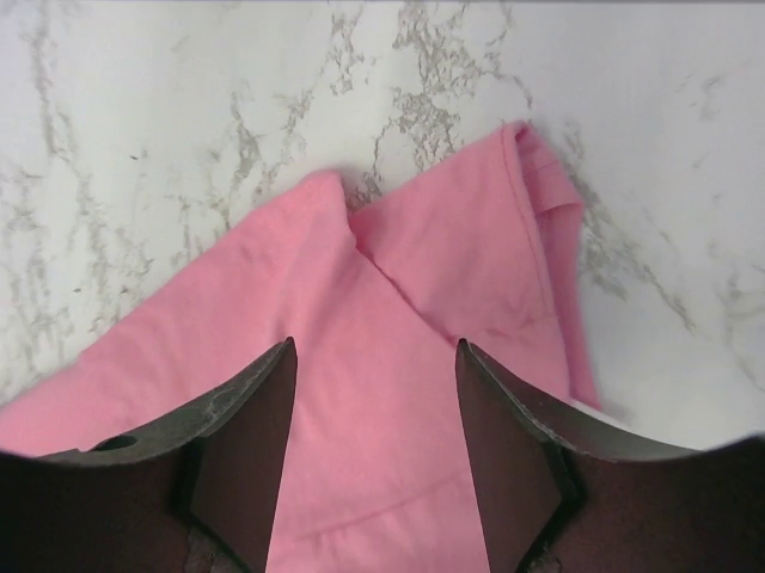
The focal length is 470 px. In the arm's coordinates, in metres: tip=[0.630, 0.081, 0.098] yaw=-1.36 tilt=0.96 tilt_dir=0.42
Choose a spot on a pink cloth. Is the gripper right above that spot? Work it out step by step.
Pink cloth: at (360, 310)
Spot straight below the gripper: (420, 340)
Offset right in the image ~ -0.030 m
Offset up in the image ~ 0.015 m
Image right, in the arm's axes = (cos(yaw), sin(yaw)) = (cos(-1.36), sin(-1.36)) = (0.209, -0.978)
Image up, in the arm's axes = (-sin(yaw), cos(yaw)) = (0.978, 0.209)
Move = offset right * image right + offset up * image up = -0.030 * (0.209, -0.978) + 0.015 * (0.978, 0.209) = (0.008, 0.032) m
Goal = tip + move = (0.630, 0.081) + (0.008, 0.032) = (0.638, 0.113) m
Length of the move = sqrt(0.008**2 + 0.032**2) = 0.033 m
Lined up (within 0.02 m)? 0.033 >= 0.02, so no
